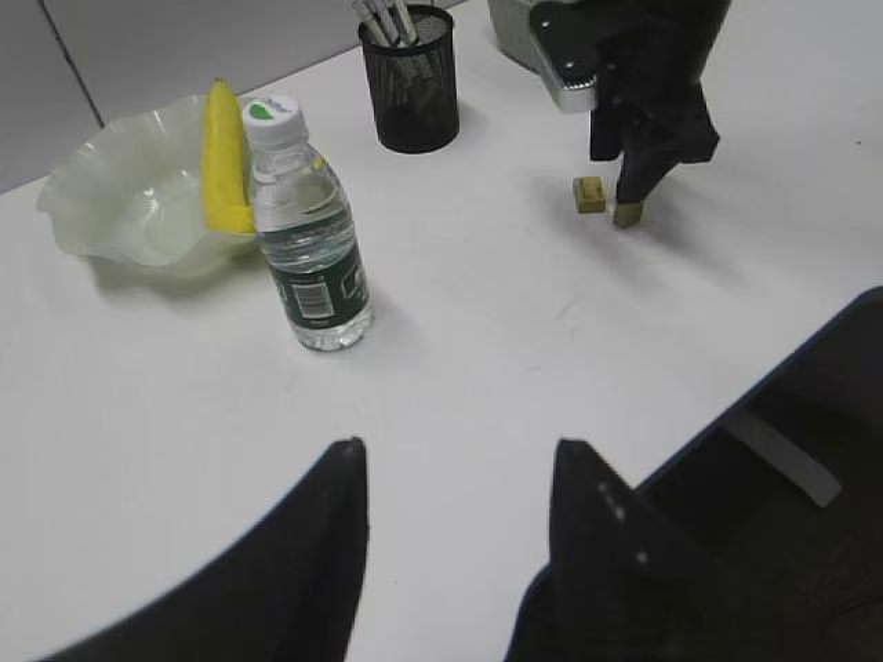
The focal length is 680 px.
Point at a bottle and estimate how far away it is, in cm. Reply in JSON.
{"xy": [305, 228], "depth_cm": 38.9}
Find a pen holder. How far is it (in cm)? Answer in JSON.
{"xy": [411, 82], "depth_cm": 57.1}
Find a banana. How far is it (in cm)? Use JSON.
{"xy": [228, 213], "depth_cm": 51.3}
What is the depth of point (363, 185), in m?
0.595
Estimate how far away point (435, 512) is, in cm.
37.9
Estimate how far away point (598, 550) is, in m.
0.089
